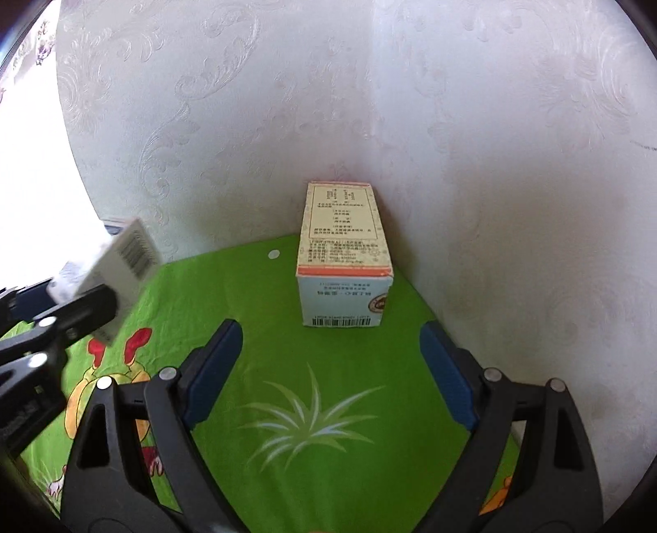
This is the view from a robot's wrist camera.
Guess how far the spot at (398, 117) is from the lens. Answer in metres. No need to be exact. Roughly 0.13 m.
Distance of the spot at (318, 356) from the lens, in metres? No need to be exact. About 0.16 m.
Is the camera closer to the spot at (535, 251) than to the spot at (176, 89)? yes
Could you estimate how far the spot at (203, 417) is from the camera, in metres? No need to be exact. I'd estimate 0.06 m.
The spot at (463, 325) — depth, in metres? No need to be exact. 0.13 m.
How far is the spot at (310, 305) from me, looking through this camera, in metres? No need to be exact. I'd say 0.16 m.
